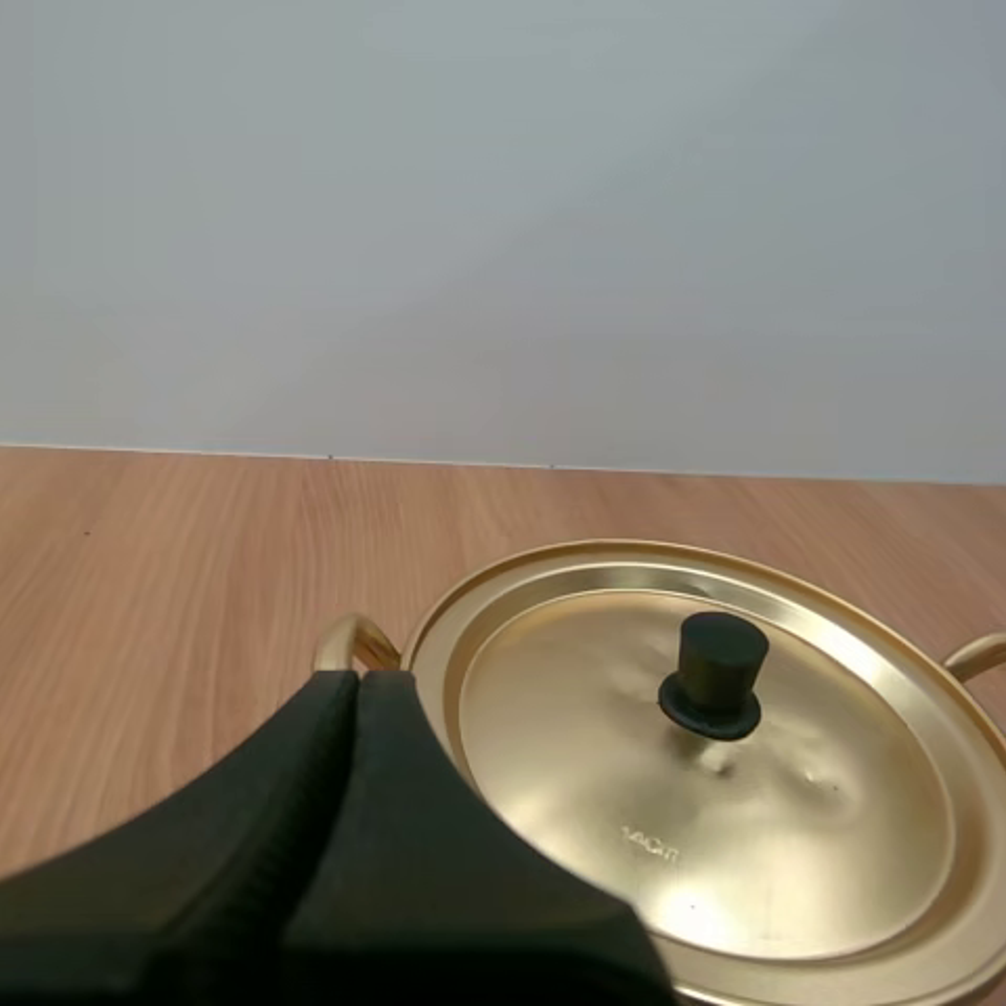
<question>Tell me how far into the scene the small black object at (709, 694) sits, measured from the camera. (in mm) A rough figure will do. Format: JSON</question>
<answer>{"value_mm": 211}</answer>
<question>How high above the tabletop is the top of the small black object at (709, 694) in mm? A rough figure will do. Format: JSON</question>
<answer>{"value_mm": 99}</answer>
